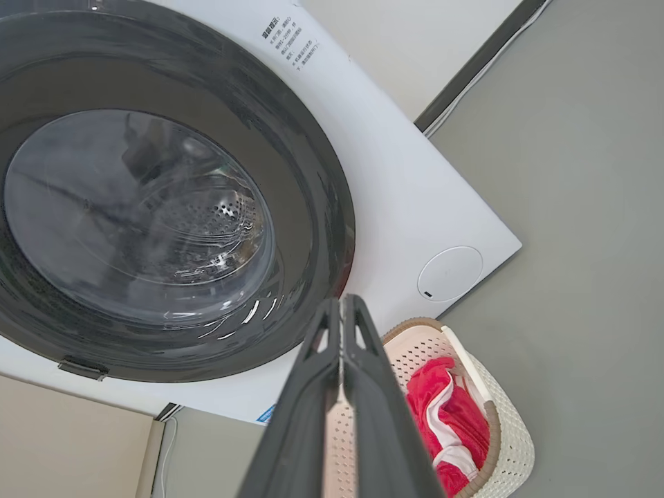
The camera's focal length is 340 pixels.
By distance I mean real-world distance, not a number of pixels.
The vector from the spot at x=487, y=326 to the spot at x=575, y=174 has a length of 0.34 metres.
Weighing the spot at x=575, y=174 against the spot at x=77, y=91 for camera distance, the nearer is the spot at x=77, y=91.
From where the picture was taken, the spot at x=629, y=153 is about 0.58 metres away.
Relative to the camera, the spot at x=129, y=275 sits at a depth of 0.52 metres.
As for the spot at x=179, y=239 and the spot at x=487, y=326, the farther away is the spot at x=487, y=326.
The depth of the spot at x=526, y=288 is 0.59 metres.
